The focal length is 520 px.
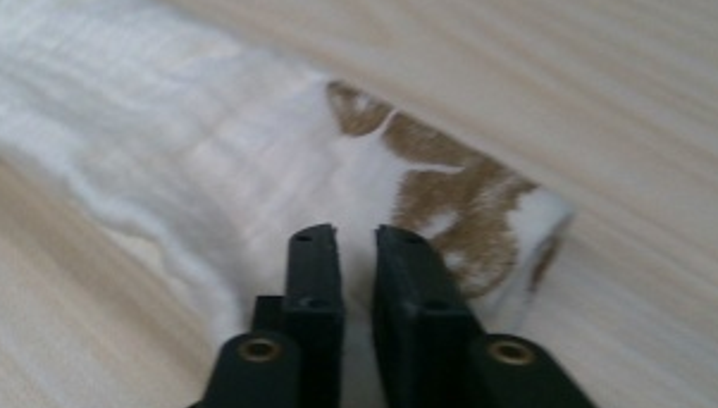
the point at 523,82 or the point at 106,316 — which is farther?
the point at 523,82

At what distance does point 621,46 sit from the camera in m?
0.164

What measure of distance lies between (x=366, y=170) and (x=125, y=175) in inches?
2.09

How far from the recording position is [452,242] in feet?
0.321

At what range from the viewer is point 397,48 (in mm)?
160

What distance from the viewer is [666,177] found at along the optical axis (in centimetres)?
14.3

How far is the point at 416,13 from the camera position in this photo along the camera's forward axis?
0.548 ft

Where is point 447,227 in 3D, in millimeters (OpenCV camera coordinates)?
(16, 5, 99)

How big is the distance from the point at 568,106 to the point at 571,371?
7.3 centimetres

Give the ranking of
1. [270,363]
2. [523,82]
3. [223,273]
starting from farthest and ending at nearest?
[523,82], [223,273], [270,363]

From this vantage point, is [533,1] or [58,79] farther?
[533,1]

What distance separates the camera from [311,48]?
0.159m

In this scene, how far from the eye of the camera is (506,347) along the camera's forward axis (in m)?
0.070

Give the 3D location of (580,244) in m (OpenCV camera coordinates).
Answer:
(0.054, 0.010, 0.133)

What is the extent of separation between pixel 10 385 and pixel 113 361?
2.4 centimetres

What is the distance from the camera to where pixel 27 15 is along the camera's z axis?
0.455 feet

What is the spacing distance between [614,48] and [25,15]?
0.170 meters

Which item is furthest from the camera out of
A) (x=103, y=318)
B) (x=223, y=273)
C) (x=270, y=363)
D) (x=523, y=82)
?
(x=523, y=82)

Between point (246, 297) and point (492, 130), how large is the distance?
0.086 metres

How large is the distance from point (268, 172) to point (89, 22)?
0.073 metres

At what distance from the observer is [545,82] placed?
0.512 feet

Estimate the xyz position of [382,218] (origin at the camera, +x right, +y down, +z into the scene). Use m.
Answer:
(0.004, 0.003, 0.104)
